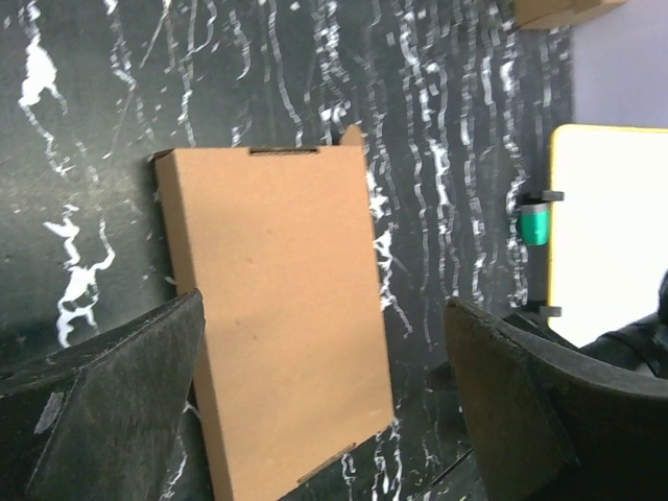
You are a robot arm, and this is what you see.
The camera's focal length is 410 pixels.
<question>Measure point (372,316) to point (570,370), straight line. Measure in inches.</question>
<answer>8.1</answer>
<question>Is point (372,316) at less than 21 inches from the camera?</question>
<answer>yep</answer>
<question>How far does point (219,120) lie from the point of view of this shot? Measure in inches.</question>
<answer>9.5</answer>
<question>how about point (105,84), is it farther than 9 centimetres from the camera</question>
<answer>yep</answer>
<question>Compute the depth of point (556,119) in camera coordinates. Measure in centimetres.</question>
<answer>59.9</answer>
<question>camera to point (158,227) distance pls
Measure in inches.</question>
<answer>8.6</answer>
